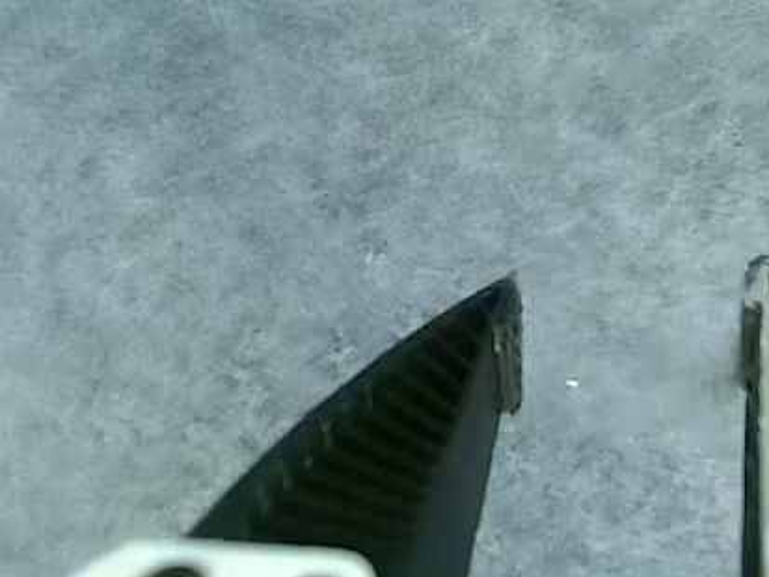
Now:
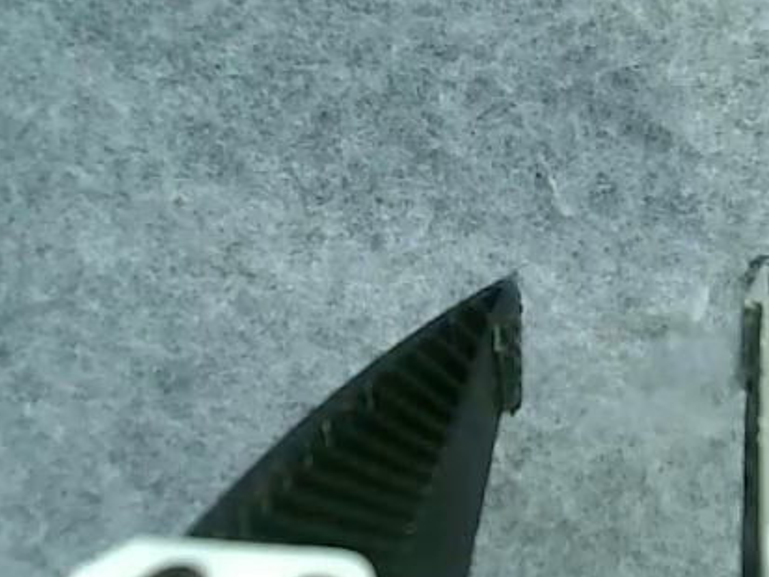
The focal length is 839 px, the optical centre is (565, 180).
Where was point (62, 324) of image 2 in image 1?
[425, 202]
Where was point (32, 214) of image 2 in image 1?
[434, 111]
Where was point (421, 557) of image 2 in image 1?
on the gripper
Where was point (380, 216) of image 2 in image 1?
[715, 199]
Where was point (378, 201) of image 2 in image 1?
[718, 187]
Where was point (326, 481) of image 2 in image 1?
on the gripper
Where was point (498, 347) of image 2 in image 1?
on the gripper
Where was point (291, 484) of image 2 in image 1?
on the gripper
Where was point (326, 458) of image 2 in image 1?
on the gripper
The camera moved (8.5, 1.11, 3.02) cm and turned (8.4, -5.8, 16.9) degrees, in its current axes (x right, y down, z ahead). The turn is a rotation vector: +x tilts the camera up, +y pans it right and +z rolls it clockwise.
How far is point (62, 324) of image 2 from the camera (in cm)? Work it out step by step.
Match in image 1: (425, 202)
Lens distortion: small
With the camera's turn undone = (425, 202) rotated by (-8.4, 5.8, -16.9) degrees = (539, 352)
Shift in x = 539 - 62 = 477 px
Pixels from centre = 539 - 565 = -26 px
Depth = (focal length * move right - pixels from centre * move ahead) / shift = (839 * 8.5 - (-26) * 3.02) / 477 = (7131.5 - (-78.52)) / 477 = 7210.02 / 477 = 15.1 cm
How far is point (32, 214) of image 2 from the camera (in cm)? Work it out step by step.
Match in image 1: (434, 111)
Lens distortion: small
With the camera's turn undone = (434, 111) rotated by (-8.4, 5.8, -16.9) degrees = (522, 261)
Shift in x = 522 - 32 = 490 px
Pixels from centre = 522 - 565 = -43 px
Depth = (focal length * move right - pixels from centre * move ahead) / shift = (839 * 8.5 - (-43) * 3.02) / 490 = (7131.5 - (-129.86)) / 490 = 7261.36 / 490 = 14.8 cm
